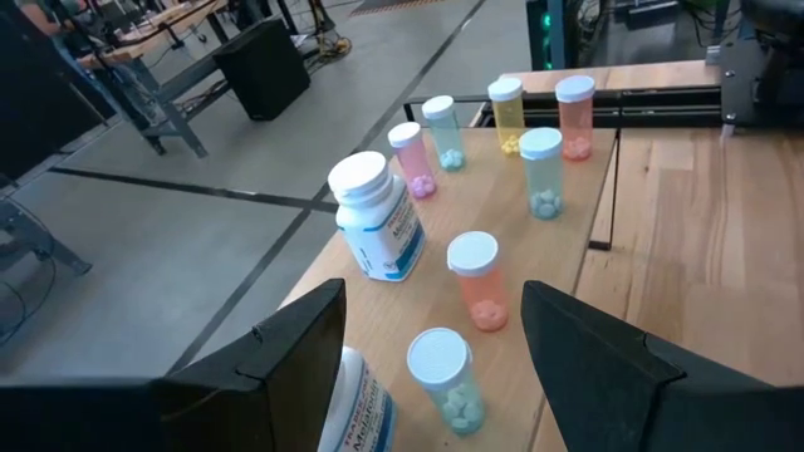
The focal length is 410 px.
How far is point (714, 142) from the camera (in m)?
0.496
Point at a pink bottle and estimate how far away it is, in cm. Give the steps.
Location: (575, 87)
Opposite edges: (575, 75), (575, 160)
Size in the image = 160 - 75 = 85 px
Physical size ~ 6.4 cm
Depth = focal length * physical size / size in the image = 410 * 6.4 / 85 = 30.9 cm
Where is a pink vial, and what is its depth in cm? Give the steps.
Location: (406, 142)
Opposite edges: (402, 125), (422, 197)
Size in the image = sqrt((422 - 402)**2 + (197 - 125)**2) = 75 px
Physical size ~ 6.3 cm
Depth = focal length * physical size / size in the image = 410 * 6.3 / 75 = 34.4 cm
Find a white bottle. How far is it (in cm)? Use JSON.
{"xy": [378, 221], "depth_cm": 25.3}
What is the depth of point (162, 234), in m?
2.420
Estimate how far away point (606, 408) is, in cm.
7.0
